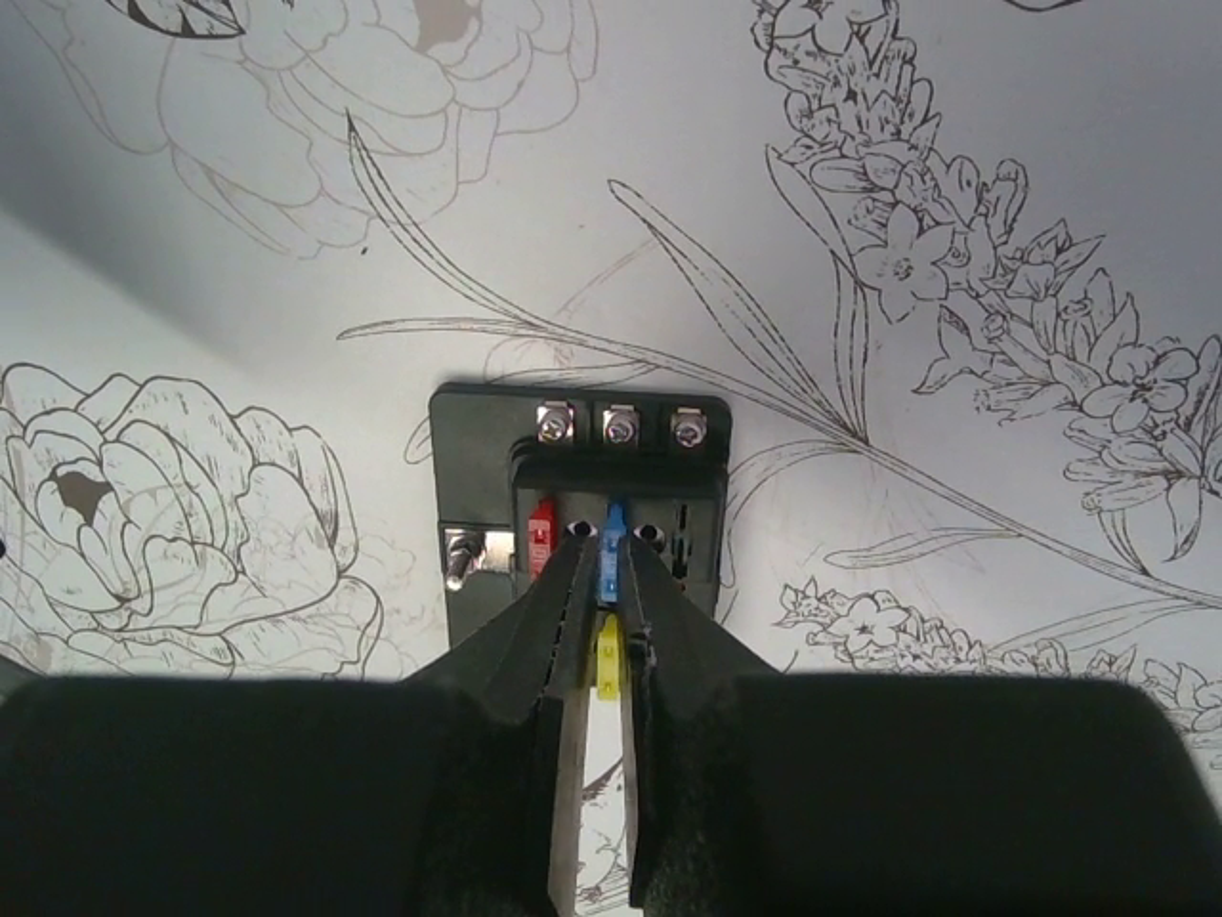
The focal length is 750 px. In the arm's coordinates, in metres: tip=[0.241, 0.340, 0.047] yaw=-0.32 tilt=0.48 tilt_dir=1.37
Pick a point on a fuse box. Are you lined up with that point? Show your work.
Fuse box: at (581, 478)
Spot straight below the gripper: (597, 506)
Error right in the image ≈ -0.004 m
Error up in the image ≈ 0.006 m
Image right, in the arm's axes = (cos(yaw), sin(yaw)) = (cos(-0.32), sin(-0.32)) = (0.949, -0.315)
Image up, in the arm's axes = (-sin(yaw), cos(yaw)) = (0.315, 0.949)
Move = error right * image right + error up * image up = -0.004 * (0.949, -0.315) + 0.006 * (0.315, 0.949) = (-0.002, 0.007) m
Target = tip + move = (0.241, 0.340) + (-0.002, 0.007) = (0.239, 0.347) m
Length of the move = sqrt((-0.002)^2 + 0.007^2) = 0.007 m
Lined up (within 0.02 m)? 0.007 < 0.02, so yes
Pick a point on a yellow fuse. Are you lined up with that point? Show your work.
Yellow fuse: at (606, 660)
Spot straight below the gripper: (597, 506)
Error right in the image ≈ 0.001 m
Error up in the image ≈ -0.035 m
Image right, in the arm's axes = (cos(yaw), sin(yaw)) = (cos(-0.32), sin(-0.32)) = (0.949, -0.315)
Image up, in the arm's axes = (-sin(yaw), cos(yaw)) = (0.315, 0.949)
Move = error right * image right + error up * image up = 0.001 * (0.949, -0.315) + (-0.035) * (0.315, 0.949) = (-0.010, -0.034) m
Target = tip + move = (0.241, 0.340) + (-0.010, -0.034) = (0.231, 0.306) m
Length of the move = sqrt((-0.010)^2 + (-0.034)^2) = 0.035 m
Lined up (within 0.02 m)? 0.035 >= 0.02, so no
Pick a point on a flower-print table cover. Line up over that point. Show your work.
Flower-print table cover: at (993, 172)
Spot straight below the gripper: (597, 506)
Error right in the image ≈ 0.079 m
Error up in the image ≈ 0.068 m
Image right, in the arm's axes = (cos(yaw), sin(yaw)) = (cos(-0.32), sin(-0.32)) = (0.949, -0.315)
Image up, in the arm's axes = (-sin(yaw), cos(yaw)) = (0.315, 0.949)
Move = error right * image right + error up * image up = 0.079 * (0.949, -0.315) + 0.068 * (0.315, 0.949) = (0.096, 0.040) m
Target = tip + move = (0.241, 0.340) + (0.096, 0.040) = (0.337, 0.380) m
Length of the move = sqrt(0.096^2 + 0.040^2) = 0.104 m
Lined up before the move (within 0.02 m)? 0.104 >= 0.02, so no
